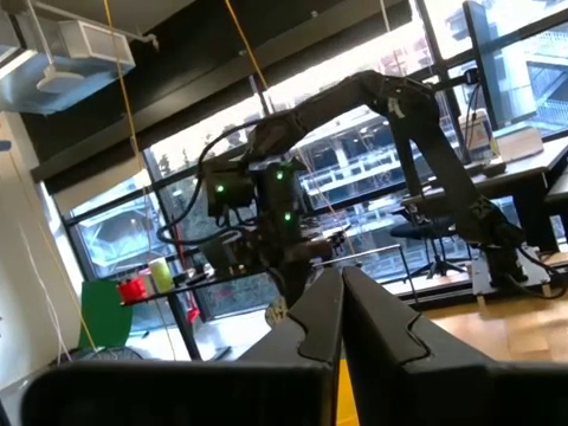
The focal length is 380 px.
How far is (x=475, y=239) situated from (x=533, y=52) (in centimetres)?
248.6

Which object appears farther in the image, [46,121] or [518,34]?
[46,121]

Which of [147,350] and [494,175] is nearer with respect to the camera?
[494,175]

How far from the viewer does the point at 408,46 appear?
269.9 cm

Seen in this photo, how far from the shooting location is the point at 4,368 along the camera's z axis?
131.01 inches

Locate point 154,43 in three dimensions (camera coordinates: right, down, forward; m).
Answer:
(-1.059, -1.395, 3.204)

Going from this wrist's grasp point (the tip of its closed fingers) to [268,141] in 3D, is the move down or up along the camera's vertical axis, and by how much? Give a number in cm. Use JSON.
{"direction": "up", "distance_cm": 11.9}

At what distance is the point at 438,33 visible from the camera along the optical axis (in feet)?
8.427

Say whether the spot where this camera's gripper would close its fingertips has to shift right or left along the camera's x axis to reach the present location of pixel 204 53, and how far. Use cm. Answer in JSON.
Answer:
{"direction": "left", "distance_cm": 64.5}

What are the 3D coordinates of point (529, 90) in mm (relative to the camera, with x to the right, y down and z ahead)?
(1661, -830, 2475)

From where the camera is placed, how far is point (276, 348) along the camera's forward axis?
61 millimetres

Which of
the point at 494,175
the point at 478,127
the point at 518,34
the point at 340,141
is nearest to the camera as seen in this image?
the point at 494,175

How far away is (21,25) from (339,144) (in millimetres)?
2302

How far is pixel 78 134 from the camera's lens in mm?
3631

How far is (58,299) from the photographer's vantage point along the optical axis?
375.5 centimetres

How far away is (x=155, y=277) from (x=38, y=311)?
1931 millimetres

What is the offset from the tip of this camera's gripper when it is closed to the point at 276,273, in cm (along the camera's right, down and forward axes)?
(-2.7, 6.6, 43.3)

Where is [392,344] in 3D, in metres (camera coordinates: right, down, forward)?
(0.018, 0.022, 0.061)

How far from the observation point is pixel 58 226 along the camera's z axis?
12.916 feet

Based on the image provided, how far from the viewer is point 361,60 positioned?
283.4cm

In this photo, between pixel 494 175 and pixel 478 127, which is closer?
pixel 494 175

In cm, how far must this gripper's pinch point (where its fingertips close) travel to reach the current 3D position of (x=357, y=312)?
3.0

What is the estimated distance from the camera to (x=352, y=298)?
3.25 inches

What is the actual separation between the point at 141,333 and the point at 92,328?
0.422m

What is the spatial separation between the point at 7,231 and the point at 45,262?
0.416 metres

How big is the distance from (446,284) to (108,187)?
11.768ft

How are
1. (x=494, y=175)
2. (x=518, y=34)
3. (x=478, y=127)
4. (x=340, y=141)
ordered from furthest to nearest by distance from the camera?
(x=340, y=141), (x=518, y=34), (x=478, y=127), (x=494, y=175)
